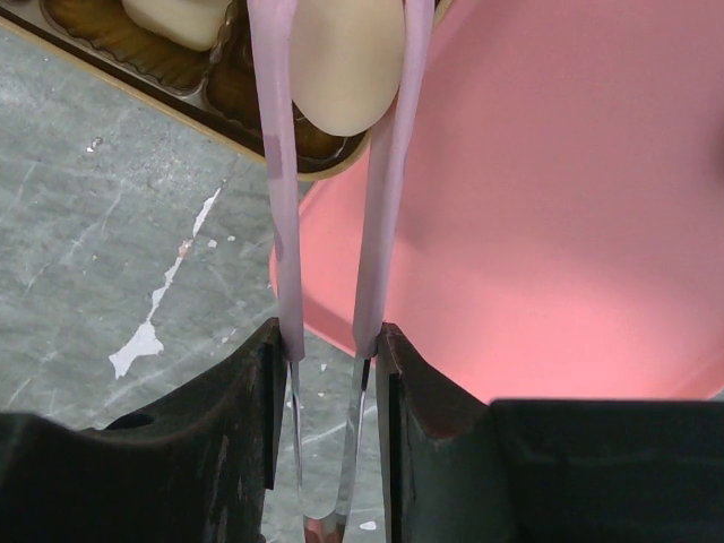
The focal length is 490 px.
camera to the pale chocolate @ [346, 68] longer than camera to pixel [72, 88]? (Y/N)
N.
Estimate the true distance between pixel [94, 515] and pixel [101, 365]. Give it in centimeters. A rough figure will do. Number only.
22
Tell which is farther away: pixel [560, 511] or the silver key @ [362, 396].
Silver key not visible.
